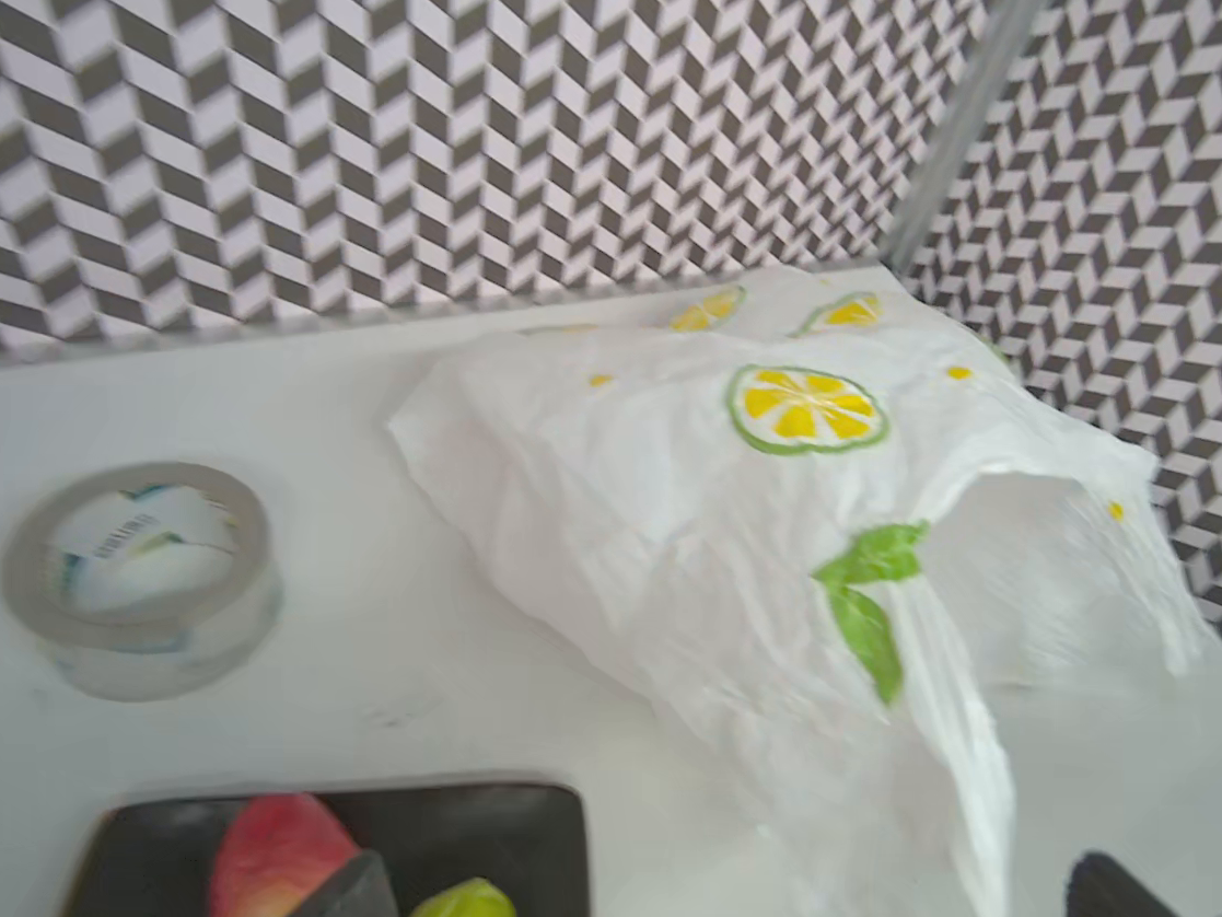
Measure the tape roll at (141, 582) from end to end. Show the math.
Physical span ≈ 11.1 cm
Edge pixels: (117, 468), (163, 696)
Apparent span = √((163 − 117)² + (696 − 468)²) = 233 px
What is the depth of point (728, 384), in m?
0.29
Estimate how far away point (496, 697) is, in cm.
40.4
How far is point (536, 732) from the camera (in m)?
0.40
